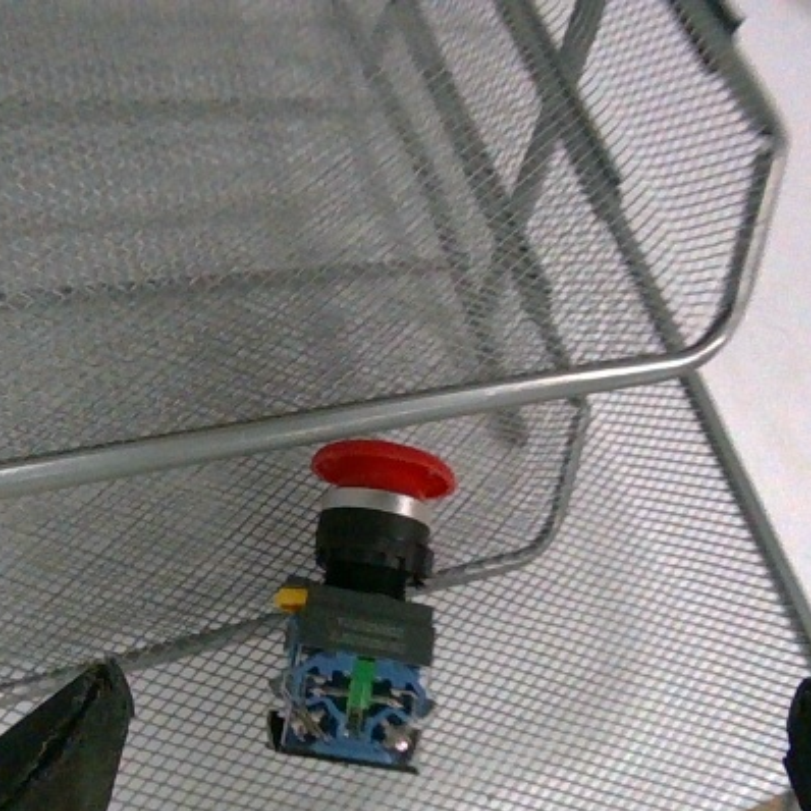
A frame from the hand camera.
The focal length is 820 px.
Is the red-capped button @ 361,463 less than 1.6 in from the gripper's fingertips? Reply YES or NO.
=> NO.
